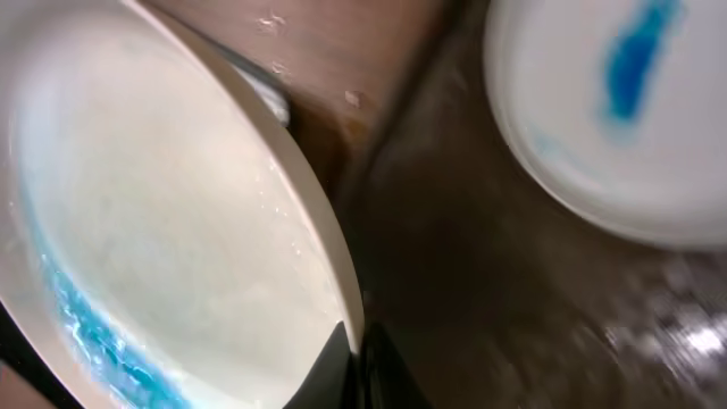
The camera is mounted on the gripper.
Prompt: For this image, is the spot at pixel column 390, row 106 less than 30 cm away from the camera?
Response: yes

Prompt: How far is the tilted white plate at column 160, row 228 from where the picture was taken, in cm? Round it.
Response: 12 cm

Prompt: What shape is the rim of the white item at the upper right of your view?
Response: Its visible rim is curved, like part of a circle.

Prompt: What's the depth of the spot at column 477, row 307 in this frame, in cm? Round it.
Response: 22 cm

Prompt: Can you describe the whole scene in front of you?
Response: A white plate with a blue streak is tilted up at the gripper on the left. Another white dish with a blue mark is at the upper right, blurred, and behind them is a dark brown, shiny surface that looks wet.

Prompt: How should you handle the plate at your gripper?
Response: Keep a firm, gentle grip near its rim, since it looks wet and could slip.

